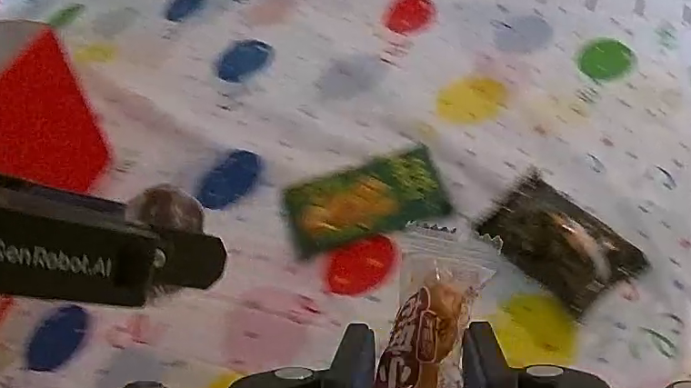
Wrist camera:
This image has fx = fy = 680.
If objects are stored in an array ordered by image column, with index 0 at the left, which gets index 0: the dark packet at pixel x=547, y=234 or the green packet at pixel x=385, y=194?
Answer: The green packet.
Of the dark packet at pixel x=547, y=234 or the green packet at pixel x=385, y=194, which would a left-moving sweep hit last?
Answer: The green packet.
